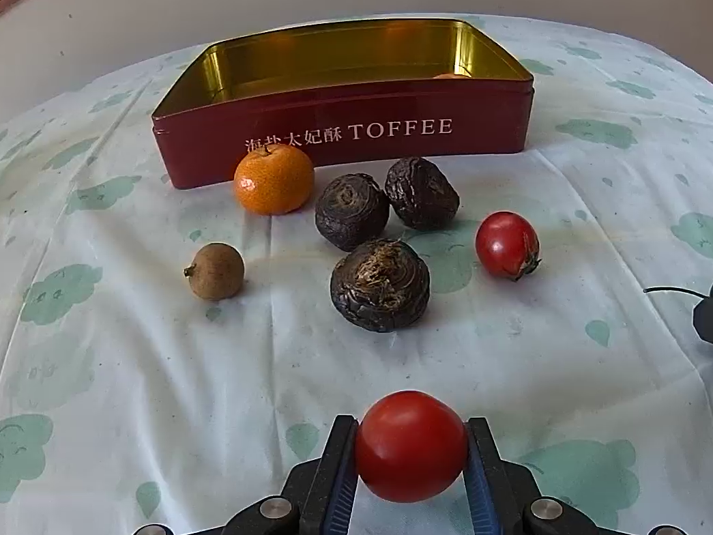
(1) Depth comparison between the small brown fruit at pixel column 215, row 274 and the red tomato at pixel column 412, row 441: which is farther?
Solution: That's the small brown fruit.
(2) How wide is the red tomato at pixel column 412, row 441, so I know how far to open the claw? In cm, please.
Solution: Maybe 2.9 cm.
